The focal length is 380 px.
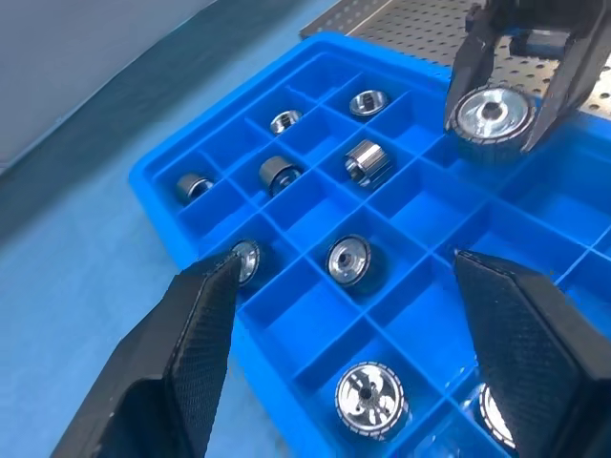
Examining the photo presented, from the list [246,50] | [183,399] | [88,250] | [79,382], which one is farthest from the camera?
[246,50]

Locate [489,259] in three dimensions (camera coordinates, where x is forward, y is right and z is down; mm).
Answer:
(92, 45, 7)

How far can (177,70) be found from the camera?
55.4 cm

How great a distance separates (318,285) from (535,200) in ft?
0.489

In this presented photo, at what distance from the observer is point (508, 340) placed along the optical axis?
78 mm

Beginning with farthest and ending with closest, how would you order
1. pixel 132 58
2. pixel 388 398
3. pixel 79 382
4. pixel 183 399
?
pixel 132 58
pixel 79 382
pixel 388 398
pixel 183 399

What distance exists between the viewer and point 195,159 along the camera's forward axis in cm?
33.9

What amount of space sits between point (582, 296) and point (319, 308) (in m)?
0.148

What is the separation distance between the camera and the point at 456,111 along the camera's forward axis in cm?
18.7

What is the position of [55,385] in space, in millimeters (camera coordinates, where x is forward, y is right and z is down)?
(299, -203, 125)

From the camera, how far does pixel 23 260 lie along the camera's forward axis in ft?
1.362

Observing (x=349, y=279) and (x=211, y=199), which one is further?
(x=211, y=199)

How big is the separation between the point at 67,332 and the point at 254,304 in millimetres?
206

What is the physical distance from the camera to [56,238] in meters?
0.416

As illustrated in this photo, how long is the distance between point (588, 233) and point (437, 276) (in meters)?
0.087

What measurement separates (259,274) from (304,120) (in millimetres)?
143

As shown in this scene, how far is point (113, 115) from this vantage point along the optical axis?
0.542m

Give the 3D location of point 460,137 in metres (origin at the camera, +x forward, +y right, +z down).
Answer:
(0.182, 0.075, -0.046)

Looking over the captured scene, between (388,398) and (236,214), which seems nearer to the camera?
(388,398)

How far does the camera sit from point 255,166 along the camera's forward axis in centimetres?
31.5

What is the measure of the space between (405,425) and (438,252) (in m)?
0.094

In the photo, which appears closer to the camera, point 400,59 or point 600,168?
point 600,168

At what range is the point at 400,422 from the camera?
18.0 centimetres
